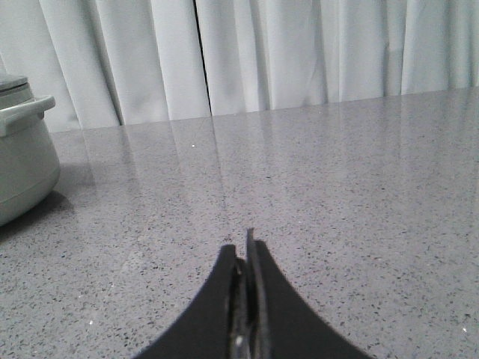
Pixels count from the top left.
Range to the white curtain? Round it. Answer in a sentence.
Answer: Along the camera's viewing axis, the white curtain is 76 centimeters out.
